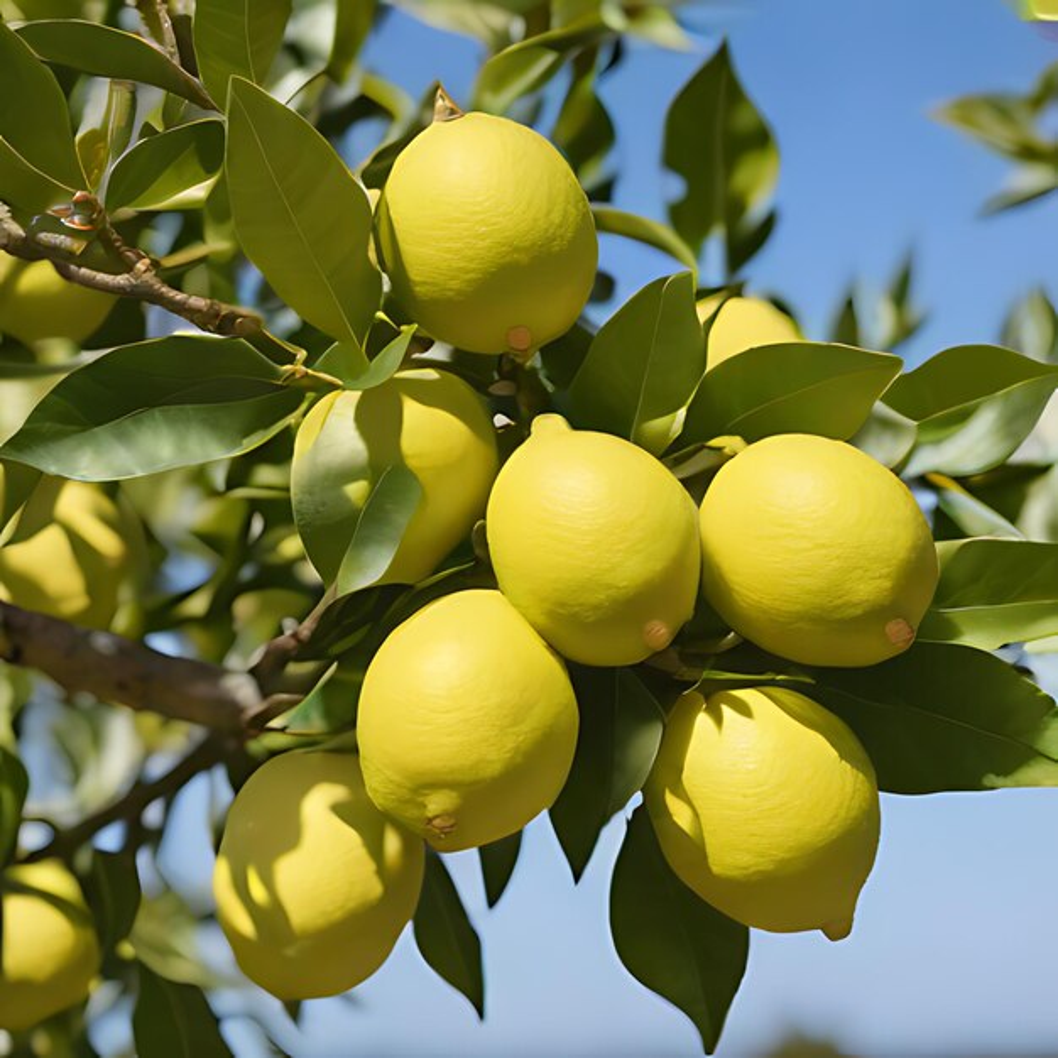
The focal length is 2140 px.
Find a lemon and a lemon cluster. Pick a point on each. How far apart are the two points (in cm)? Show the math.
Lemon: pixel (465, 720), depth ≈ 58.6 cm
Lemon cluster: pixel (567, 602), depth ≈ 59.5 cm
Offset in the image plane ≈ 4.2 cm
Depth offset = 59.5 - 58.6 = 0.9 cm
Straight-line distance = √(offset in the image plane² + depth offset²) = √(4.2² + 0.9²) = 4.3 cm
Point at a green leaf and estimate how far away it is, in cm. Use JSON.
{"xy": [299, 213], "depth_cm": 61.6}
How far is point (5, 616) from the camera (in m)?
0.757
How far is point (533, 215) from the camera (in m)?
0.624
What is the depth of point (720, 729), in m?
0.623
